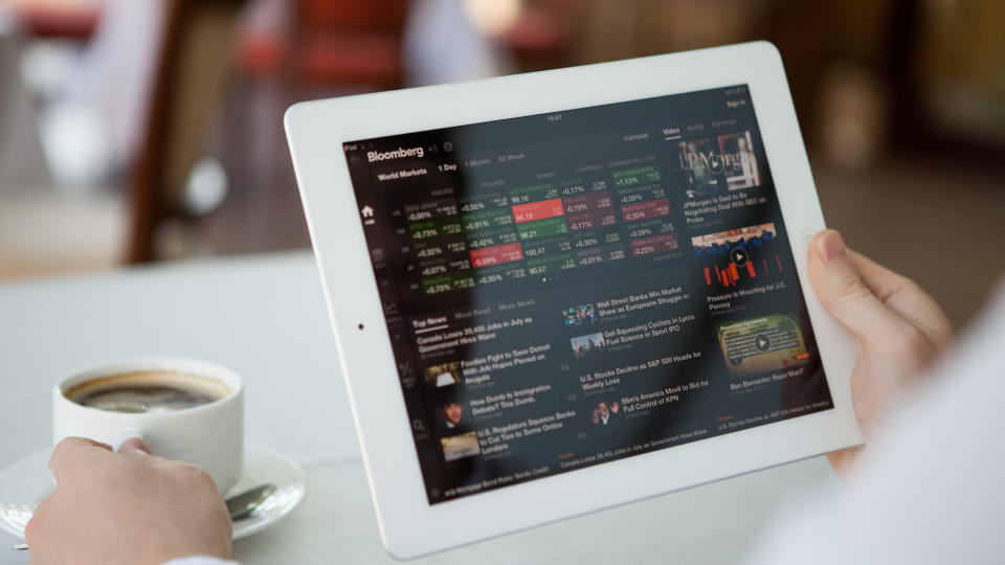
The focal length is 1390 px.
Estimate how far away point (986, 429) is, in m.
0.446
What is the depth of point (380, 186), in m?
0.591
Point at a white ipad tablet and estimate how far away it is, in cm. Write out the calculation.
Location: (571, 286)
Opposite edges: (328, 302), (805, 269)
Span in pixels = sqrt((805 - 328)^2 + (302 - 269)^2) = 478 px
Real span ≈ 21.0 cm
Depth = focal length * real span / span in pixels = 1390 * 21.0 / 478 = 61.1 cm
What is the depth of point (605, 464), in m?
0.601
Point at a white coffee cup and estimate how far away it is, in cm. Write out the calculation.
Location: (163, 428)
Opposite edges: (52, 399), (243, 432)
Span in pixels = sqrt((243 - 52)^2 + (432 - 399)^2) = 194 px
Real span ≈ 8.4 cm
Depth = focal length * real span / span in pixels = 1390 * 8.4 / 194 = 60.2 cm
